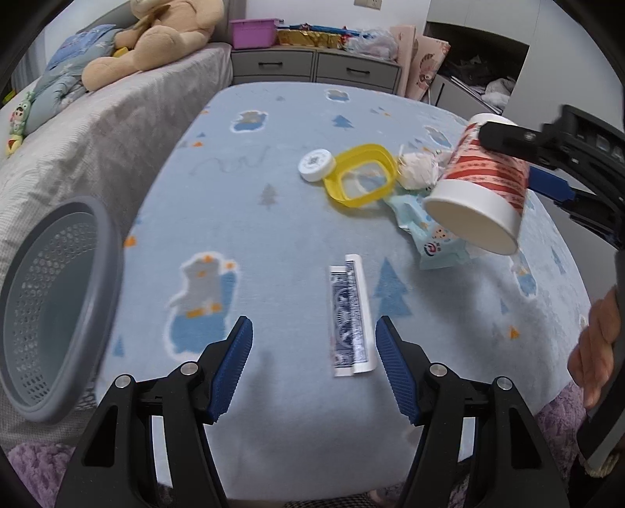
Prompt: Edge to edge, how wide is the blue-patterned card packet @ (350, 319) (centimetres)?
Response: 3.0cm

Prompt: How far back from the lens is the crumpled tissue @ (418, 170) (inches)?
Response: 7.5in

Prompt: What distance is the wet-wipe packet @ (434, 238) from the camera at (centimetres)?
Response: 18.5cm

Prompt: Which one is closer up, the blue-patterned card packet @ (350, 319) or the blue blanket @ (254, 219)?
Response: the blue-patterned card packet

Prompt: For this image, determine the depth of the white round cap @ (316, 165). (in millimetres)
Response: 230mm

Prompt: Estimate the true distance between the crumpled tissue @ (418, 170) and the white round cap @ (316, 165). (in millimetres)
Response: 101mm

